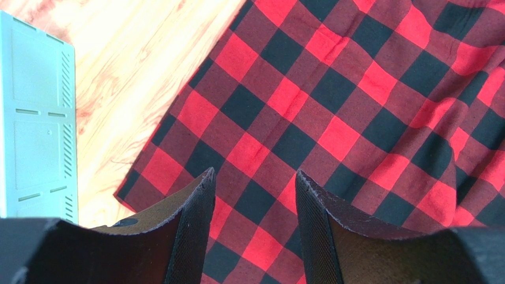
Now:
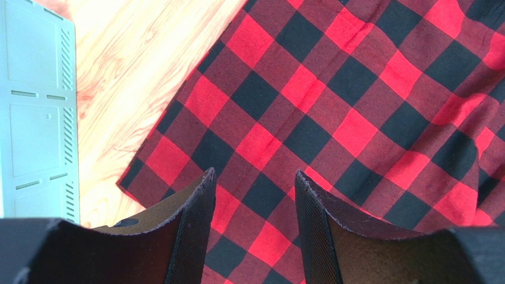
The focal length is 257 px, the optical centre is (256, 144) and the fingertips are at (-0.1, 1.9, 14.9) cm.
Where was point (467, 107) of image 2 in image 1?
[440, 111]
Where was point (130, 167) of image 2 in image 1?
[126, 179]
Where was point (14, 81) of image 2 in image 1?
[19, 100]
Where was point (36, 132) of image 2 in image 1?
[37, 147]
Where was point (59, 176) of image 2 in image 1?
[59, 189]
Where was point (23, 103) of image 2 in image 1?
[26, 121]
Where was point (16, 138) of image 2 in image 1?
[19, 153]
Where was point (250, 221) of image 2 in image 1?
[243, 226]
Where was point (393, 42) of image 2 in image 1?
[369, 53]
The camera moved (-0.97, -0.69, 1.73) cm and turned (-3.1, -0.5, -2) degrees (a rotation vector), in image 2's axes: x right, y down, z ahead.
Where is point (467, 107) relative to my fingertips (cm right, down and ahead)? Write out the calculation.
Match in image 1: (440, 111)
Lens distortion: small
Corrected for the turn = (440, 111) rotated by (3.1, 0.5, 2) degrees = (446, 103)
Parallax in x = 446 - 467 = -21 px
Pixels from centre = 446 - 256 = 190 px
Depth = (focal length * move right - pixels from centre * move ahead) / parallax = (257 * (-0.97) - 190 * 1.73) / (-21) = (-249.29 - 328.7) / (-21) = -577.99 / (-21) = 27.5 cm
Right of the camera: about 23.0 cm
Down from the camera: about -4.0 cm
Offset = (right, down, depth) - fingertips = (23.0, -4.0, 27.5) - (-0.1, 1.9, 14.9) = (23.1, -5.9, 12.6) cm
Would closing now pinch that exact spot? no
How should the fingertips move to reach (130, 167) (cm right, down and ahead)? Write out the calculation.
Match in image 1: (126, 179)
Lens distortion: small
Corrected for the turn = (126, 179) rotated by (3.1, 0.5, 2) degrees = (129, 160)
Parallax in y = 160 - 167 = -7 px, too small to triangulate
Depth: about 29.1 cm
Right of the camera: about -14.4 cm
Down from the camera: about 2.7 cm
Offset = (right, down, depth) - fingertips = (-14.4, 2.7, 29.1) - (-0.1, 1.9, 14.9) = (-14.3, 0.8, 14.2) cm
Would closing now pinch that exact spot? no
